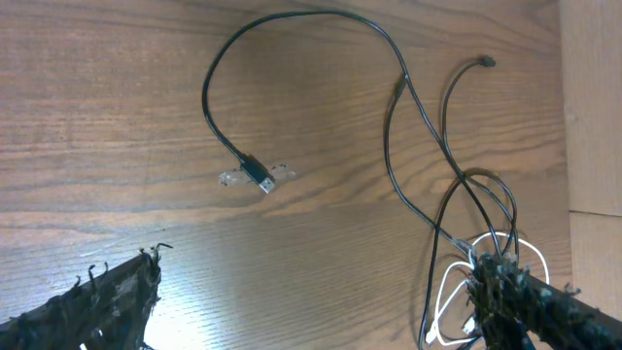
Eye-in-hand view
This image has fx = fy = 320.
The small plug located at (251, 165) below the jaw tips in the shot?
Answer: No
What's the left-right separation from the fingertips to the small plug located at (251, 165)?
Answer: 6 cm left
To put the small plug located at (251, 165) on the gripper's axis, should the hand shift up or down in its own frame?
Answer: Down
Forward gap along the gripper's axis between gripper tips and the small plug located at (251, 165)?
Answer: About 23 cm
